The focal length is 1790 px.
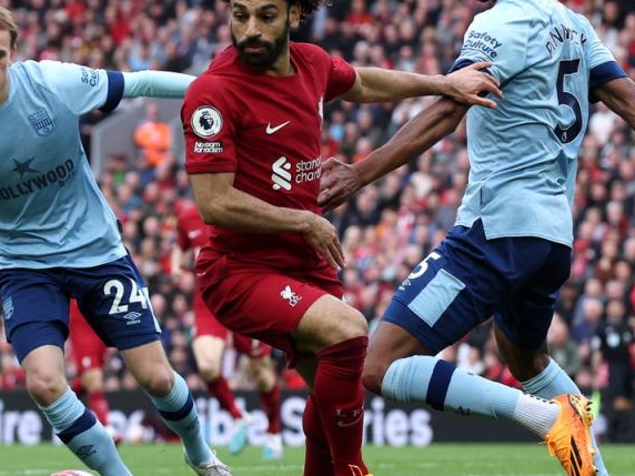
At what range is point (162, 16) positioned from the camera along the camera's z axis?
29.3 m

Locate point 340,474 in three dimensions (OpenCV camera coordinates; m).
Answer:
(0.10, 1.00, 7.55)

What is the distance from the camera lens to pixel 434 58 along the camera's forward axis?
23.6m

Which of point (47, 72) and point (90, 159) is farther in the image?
point (90, 159)

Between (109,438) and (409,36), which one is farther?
(409,36)

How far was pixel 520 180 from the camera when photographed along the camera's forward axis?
7.73 meters

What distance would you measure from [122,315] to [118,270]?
0.23 metres

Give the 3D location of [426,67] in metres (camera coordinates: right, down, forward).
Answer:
(1.43, -2.24, 23.45)

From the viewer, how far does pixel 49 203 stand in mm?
8409

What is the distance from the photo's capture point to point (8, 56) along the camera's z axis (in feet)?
26.7

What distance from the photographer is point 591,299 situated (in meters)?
20.3

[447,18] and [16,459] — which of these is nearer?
[16,459]

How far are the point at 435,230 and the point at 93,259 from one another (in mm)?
13881

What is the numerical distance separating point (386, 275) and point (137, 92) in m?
13.8

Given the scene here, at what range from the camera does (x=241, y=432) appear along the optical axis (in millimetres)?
16769

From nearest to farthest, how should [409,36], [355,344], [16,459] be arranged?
1. [355,344]
2. [16,459]
3. [409,36]

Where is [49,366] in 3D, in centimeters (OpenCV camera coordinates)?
(-120, 58, 800)

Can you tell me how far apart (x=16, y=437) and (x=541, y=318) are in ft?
52.5

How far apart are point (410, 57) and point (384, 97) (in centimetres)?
1639

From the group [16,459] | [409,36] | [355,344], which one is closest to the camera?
[355,344]

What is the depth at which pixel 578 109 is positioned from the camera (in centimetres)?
791

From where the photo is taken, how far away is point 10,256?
27.6ft

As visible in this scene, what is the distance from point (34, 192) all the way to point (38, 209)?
10 centimetres
